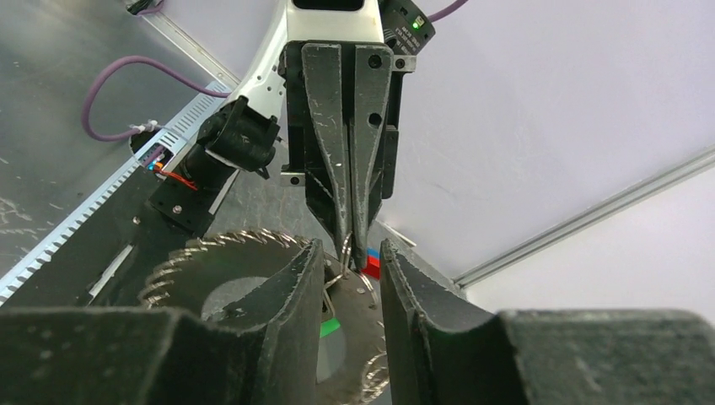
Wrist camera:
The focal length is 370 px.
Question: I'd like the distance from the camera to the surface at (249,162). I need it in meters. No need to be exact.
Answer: 0.46

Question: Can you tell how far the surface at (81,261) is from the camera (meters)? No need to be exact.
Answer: 0.36

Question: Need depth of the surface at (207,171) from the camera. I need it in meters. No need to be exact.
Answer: 0.50

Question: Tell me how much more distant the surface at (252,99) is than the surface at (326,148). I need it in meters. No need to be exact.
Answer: 0.26

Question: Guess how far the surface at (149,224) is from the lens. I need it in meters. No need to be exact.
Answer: 0.44

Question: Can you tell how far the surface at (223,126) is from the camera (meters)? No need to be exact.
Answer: 0.44

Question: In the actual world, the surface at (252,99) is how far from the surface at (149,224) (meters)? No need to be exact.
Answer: 0.20

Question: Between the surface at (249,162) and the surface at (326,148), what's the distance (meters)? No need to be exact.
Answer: 0.29

